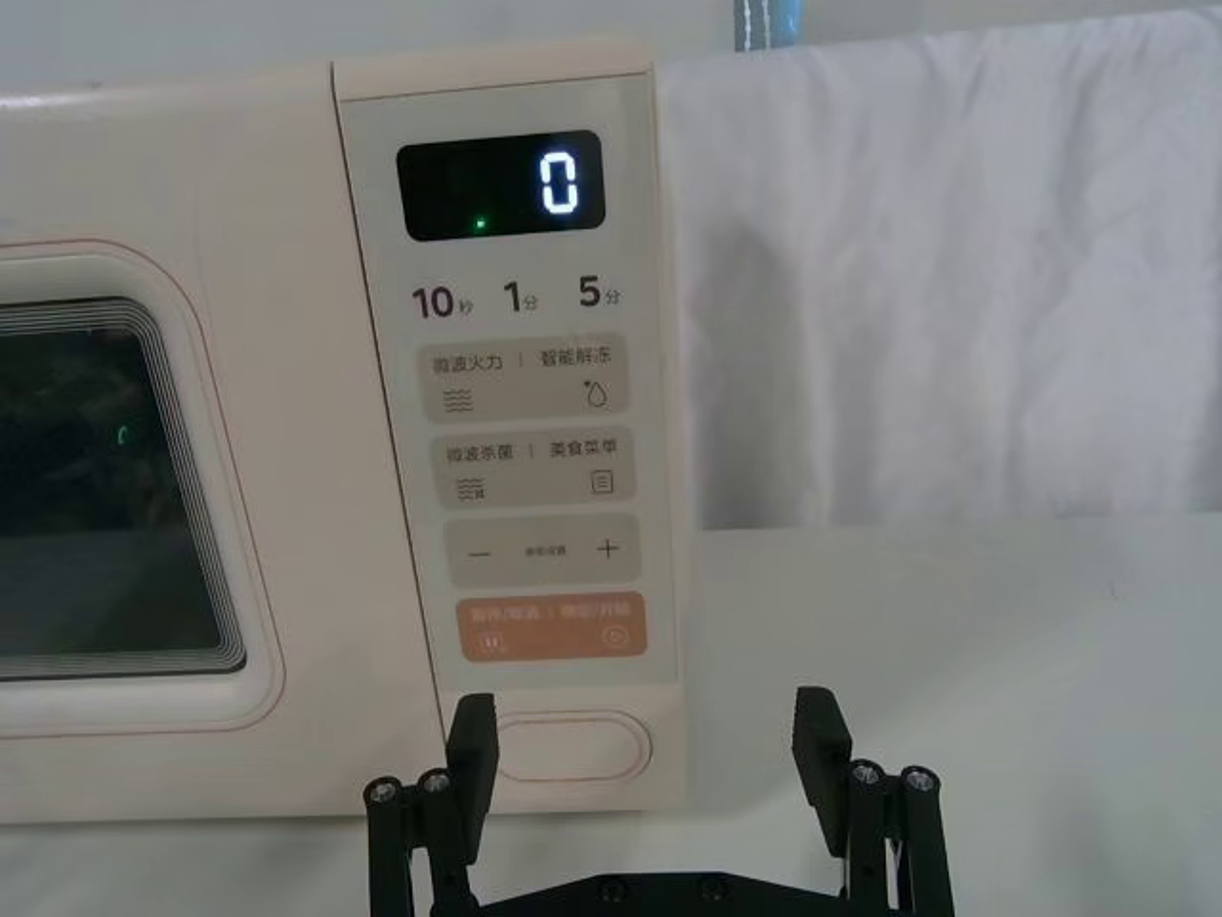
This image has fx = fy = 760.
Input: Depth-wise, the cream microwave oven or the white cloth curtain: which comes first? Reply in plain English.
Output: The cream microwave oven and the white cloth curtain differ in depth, and the closer of them is the cream microwave oven.
